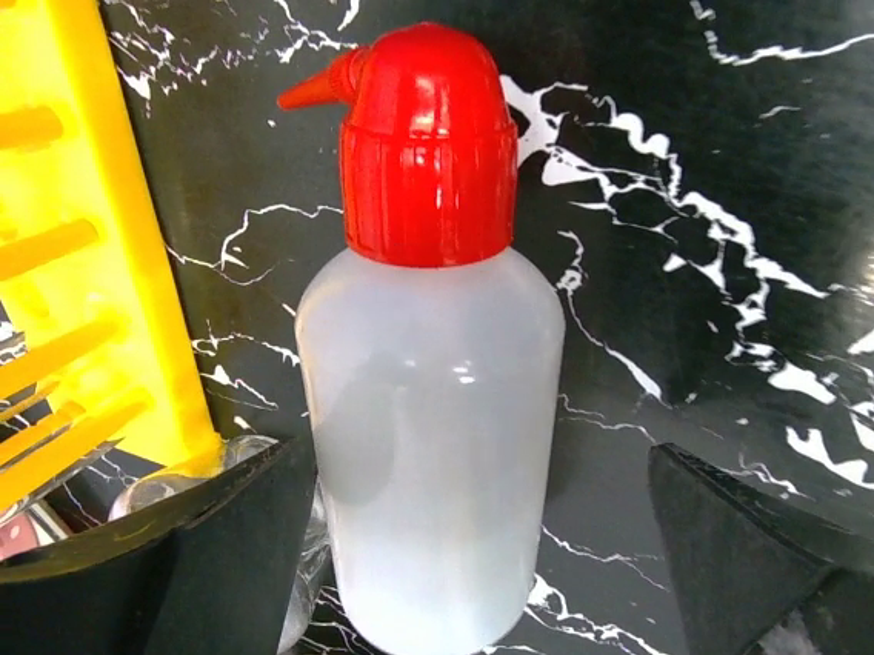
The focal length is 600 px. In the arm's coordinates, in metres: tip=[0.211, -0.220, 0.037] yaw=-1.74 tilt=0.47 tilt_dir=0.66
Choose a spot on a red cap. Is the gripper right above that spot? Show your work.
Red cap: at (428, 131)
Spot straight below the gripper: (486, 452)
Gap right in the picture ≈ -0.005 m
Gap up in the picture ≈ 0.077 m
Picture right, in the arm's axes = (cos(yaw), sin(yaw)) = (cos(-1.74), sin(-1.74)) = (-0.168, -0.986)
Picture up, in the arm's axes = (-sin(yaw), cos(yaw)) = (0.986, -0.168)
Move = gap right × picture right + gap up × picture up = -0.005 × (-0.168, -0.986) + 0.077 × (0.986, -0.168) = (0.077, -0.008) m
Goal = tip + move = (0.211, -0.220) + (0.077, -0.008) = (0.288, -0.228) m
Length of the move = √(0.077² + (-0.008)²) = 0.077 m
Lined up (within 0.02 m)? 0.077 ≥ 0.02, so no
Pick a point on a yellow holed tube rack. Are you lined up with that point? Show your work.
Yellow holed tube rack: at (86, 285)
Spot straight below the gripper: (486, 452)
Gap right in the picture ≈ -0.148 m
Gap up in the picture ≈ 0.015 m
Picture right, in the arm's axes = (cos(yaw), sin(yaw)) = (cos(-1.74), sin(-1.74)) = (-0.168, -0.986)
Picture up, in the arm's axes = (-sin(yaw), cos(yaw)) = (0.986, -0.168)
Move = gap right × picture right + gap up × picture up = -0.148 × (-0.168, -0.986) + 0.015 × (0.986, -0.168) = (0.040, 0.143) m
Goal = tip + move = (0.211, -0.220) + (0.040, 0.143) = (0.251, -0.077) m
Length of the move = √(0.040² + 0.143²) = 0.148 m
Lined up (within 0.02 m)? 0.148 ≥ 0.02, so no
